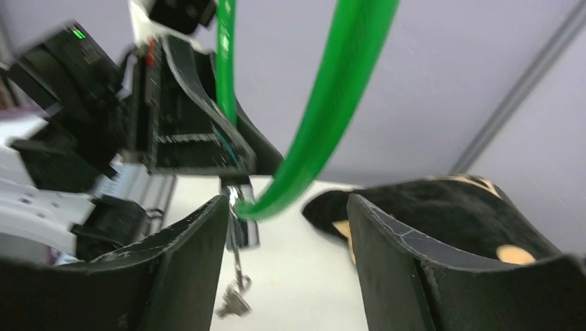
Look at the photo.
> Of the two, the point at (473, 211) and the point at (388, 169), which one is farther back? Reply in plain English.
My answer is the point at (388, 169).
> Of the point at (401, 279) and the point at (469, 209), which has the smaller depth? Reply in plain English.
The point at (401, 279).
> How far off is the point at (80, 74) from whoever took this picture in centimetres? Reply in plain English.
23.8cm or so.
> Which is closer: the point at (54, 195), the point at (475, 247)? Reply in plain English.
The point at (54, 195) is the nearer one.
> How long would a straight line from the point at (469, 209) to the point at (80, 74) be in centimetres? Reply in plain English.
Somewhere around 54.6cm.
